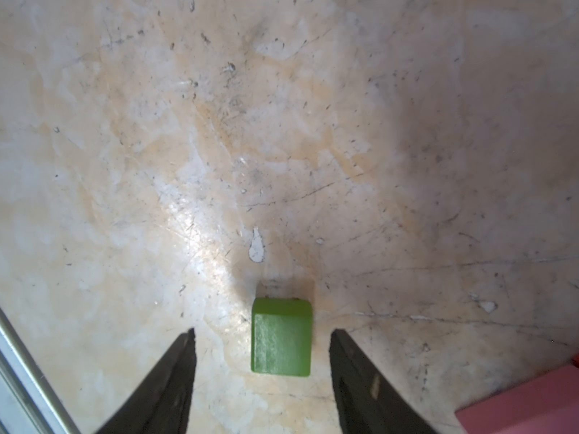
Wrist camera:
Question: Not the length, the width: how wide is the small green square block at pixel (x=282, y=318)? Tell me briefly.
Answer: Somewhere near 2.9 cm.

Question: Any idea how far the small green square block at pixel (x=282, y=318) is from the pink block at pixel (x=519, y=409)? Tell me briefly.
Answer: Around 12.2 cm, point to point.

